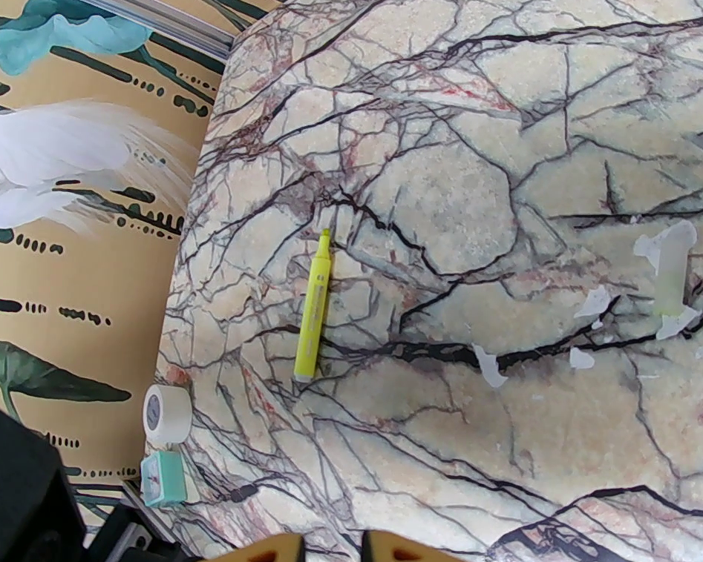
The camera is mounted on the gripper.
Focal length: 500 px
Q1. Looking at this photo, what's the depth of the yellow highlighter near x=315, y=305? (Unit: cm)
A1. 38.7 centimeters

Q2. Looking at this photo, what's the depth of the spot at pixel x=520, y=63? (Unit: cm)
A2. 30.1 centimeters

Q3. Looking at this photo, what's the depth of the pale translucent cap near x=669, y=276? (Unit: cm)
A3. 20.7 centimeters

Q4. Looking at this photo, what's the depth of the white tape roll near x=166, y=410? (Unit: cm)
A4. 50.8 centimeters

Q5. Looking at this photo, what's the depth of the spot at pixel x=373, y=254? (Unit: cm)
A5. 36.8 centimeters

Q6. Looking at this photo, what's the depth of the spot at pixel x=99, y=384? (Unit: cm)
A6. 64.6 centimeters

